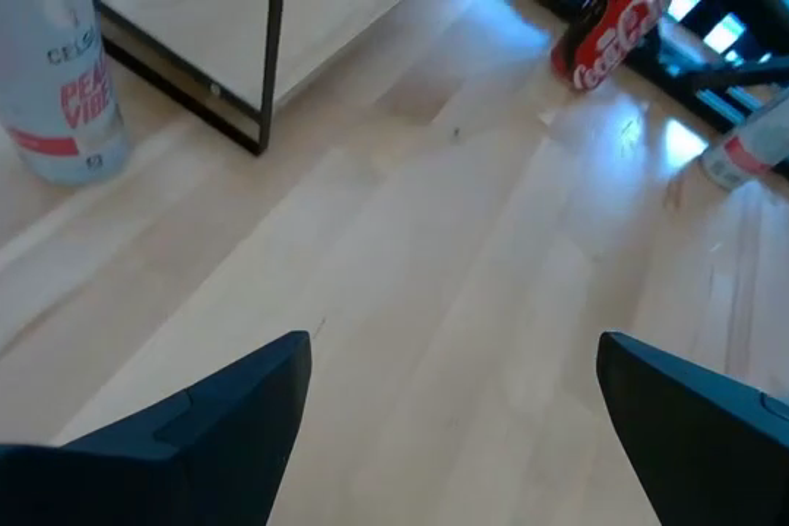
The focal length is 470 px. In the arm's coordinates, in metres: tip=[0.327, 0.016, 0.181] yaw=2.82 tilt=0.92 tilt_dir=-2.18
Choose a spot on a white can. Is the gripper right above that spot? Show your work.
White can: at (27, 41)
Going straight down, the gripper lands at: (309, 459)
Error right in the image: about -0.155 m
Error up in the image: about 0.145 m
Image right, in the arm's axes = (cos(yaw), sin(yaw)) = (cos(2.82), sin(2.82)) = (-0.949, 0.316)
Image up, in the arm's axes = (-sin(yaw), cos(yaw)) = (-0.316, -0.949)
Move = error right * image right + error up * image up = -0.155 * (-0.949, 0.316) + 0.145 * (-0.316, -0.949) = (0.101, -0.187) m
Goal = tip + move = (0.327, 0.016) + (0.101, -0.187) = (0.428, -0.171) m
Distance to move = sqrt(0.101^2 + (-0.187)^2) = 0.213 m
Lined up (within 0.02 m)? 0.213 >= 0.02, so no
